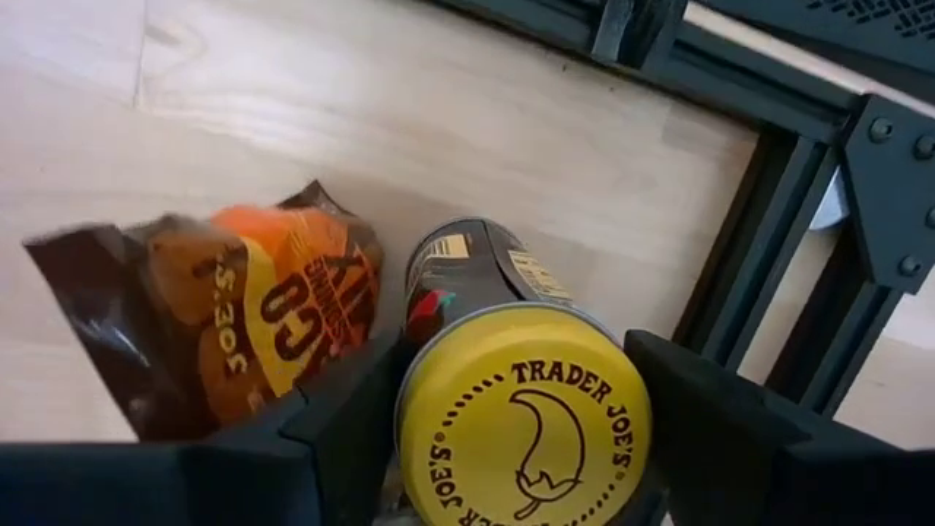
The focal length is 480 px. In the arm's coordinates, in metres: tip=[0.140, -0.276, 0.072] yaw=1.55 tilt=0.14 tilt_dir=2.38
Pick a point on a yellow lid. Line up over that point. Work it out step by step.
Yellow lid: at (523, 403)
Spot straight below the gripper: (515, 344)
Offset right in the image ≈ -0.005 m
Offset up in the image ≈ 0.003 m
Image right, in the arm's axes = (cos(yaw), sin(yaw)) = (cos(1.55), sin(1.55)) = (0.021, 1.000)
Image up, in the arm's axes = (-sin(yaw), cos(yaw)) = (-1.000, 0.021)
Move = offset right × image right + offset up × image up = -0.005 × (0.021, 1.000) + 0.003 × (-1.000, 0.021) = (-0.003, -0.005) m
Goal = tip + move = (0.140, -0.276) + (-0.003, -0.005) = (0.137, -0.281) m
Distance to move = √((-0.003)² + (-0.005)²) = 0.006 m
Lined up before the move (within 0.02 m)? 0.006 < 0.02, so yes
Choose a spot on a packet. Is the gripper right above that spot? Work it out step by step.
Packet: at (215, 306)
Spot straight below the gripper: (515, 344)
Offset right in the image ≈ -0.056 m
Offset up in the image ≈ 0.019 m
Image right, in the arm's axes = (cos(yaw), sin(yaw)) = (cos(1.55), sin(1.55)) = (0.021, 1.000)
Image up, in the arm's axes = (-sin(yaw), cos(yaw)) = (-1.000, 0.021)
Move = offset right × image right + offset up × image up = -0.056 × (0.021, 1.000) + 0.019 × (-1.000, 0.021) = (-0.020, -0.056) m
Goal = tip + move = (0.140, -0.276) + (-0.020, -0.056) = (0.120, -0.332) m
Distance to move = √((-0.020)² + (-0.056)²) = 0.059 m
Lined up (within 0.02 m)? 0.059 ≥ 0.02, so no
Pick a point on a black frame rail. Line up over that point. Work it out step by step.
Black frame rail: at (833, 129)
Spot straight below the gripper: (515, 344)
Offset right in the image ≈ 0.124 m
Offset up in the image ≈ 0.051 m
Image right, in the arm's axes = (cos(yaw), sin(yaw)) = (cos(1.55), sin(1.55)) = (0.021, 1.000)
Image up, in the arm's axes = (-sin(yaw), cos(yaw)) = (-1.000, 0.021)
Move = offset right × image right + offset up × image up = 0.124 × (0.021, 1.000) + 0.051 × (-1.000, 0.021) = (-0.048, 0.125) m
Goal = tip + move = (0.140, -0.276) + (-0.048, 0.125) = (0.092, -0.151) m
Distance to move = √((-0.048)² + 0.125²) = 0.134 m
Lined up before the move (within 0.02 m)? 0.134 ≥ 0.02, so no
